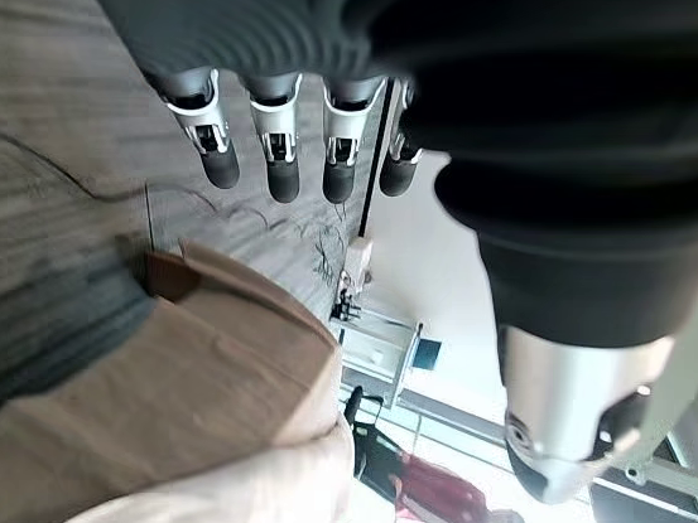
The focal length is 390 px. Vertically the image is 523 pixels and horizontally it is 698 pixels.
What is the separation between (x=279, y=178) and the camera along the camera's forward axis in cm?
17.8

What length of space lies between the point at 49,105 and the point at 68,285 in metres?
0.35

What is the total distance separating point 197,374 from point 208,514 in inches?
9.51

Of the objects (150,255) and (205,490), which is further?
(150,255)

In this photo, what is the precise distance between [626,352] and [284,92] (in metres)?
0.12

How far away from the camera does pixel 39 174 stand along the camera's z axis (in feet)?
2.31

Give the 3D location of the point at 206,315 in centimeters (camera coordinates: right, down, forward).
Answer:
(-27.5, 10.5, 74.8)

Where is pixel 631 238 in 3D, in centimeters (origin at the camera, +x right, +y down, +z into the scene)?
(4.9, -0.4, 7.1)

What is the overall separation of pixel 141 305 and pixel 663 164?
44.30 inches

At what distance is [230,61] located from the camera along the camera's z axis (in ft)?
0.28

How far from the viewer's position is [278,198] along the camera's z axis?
0.628 ft

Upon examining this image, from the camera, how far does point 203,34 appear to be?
7.9 cm

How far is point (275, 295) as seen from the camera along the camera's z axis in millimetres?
843

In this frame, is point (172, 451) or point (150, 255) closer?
point (172, 451)

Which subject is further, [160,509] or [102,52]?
[102,52]

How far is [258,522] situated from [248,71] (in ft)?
1.62

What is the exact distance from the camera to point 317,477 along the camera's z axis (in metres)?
0.57

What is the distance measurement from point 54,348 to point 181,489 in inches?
23.77

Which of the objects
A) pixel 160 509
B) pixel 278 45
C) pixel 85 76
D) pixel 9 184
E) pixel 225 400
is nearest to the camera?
pixel 278 45

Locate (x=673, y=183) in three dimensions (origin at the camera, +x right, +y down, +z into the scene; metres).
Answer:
(0.053, -0.013, 0.067)

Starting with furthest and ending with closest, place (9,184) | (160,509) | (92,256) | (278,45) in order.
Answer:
(92,256) > (9,184) > (160,509) > (278,45)

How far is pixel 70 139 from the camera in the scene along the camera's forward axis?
2.433 ft

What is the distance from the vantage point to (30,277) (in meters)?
0.73
